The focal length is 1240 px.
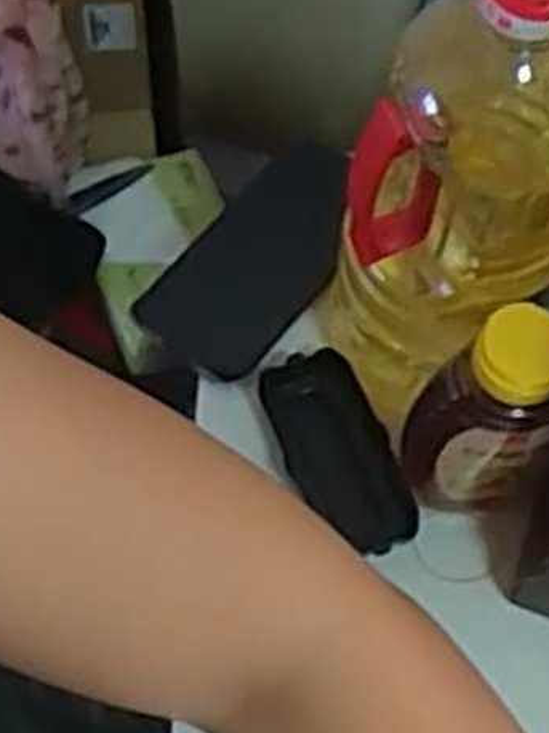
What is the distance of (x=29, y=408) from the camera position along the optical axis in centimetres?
33.0

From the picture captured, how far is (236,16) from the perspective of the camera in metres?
0.90

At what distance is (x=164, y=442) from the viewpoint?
0.37 meters

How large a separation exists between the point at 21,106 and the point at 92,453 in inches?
17.74

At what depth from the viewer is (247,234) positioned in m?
0.69

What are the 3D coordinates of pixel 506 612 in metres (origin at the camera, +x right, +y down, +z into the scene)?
(0.116, 0.122, 0.631)

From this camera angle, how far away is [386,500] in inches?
26.82

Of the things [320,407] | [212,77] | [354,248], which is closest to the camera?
[354,248]

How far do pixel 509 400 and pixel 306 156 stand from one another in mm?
237

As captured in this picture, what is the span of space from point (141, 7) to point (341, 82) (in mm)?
212

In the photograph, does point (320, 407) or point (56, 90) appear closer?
point (320, 407)

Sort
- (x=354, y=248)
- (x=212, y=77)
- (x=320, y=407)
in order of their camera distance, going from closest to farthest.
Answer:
(x=354, y=248)
(x=320, y=407)
(x=212, y=77)

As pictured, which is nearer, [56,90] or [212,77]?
[56,90]

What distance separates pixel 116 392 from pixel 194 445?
3.2 centimetres

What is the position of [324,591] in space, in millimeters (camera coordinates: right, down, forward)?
(16, 71, 402)

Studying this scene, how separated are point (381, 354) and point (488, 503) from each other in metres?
0.10

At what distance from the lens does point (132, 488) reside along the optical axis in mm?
355

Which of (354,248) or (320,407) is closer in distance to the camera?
(354,248)

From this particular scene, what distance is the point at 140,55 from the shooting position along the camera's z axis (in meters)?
0.80

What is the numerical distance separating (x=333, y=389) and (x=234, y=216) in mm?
117

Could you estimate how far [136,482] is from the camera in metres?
0.36

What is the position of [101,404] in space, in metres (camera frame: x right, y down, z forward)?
(-0.050, 0.010, 0.358)

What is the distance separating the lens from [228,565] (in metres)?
0.38
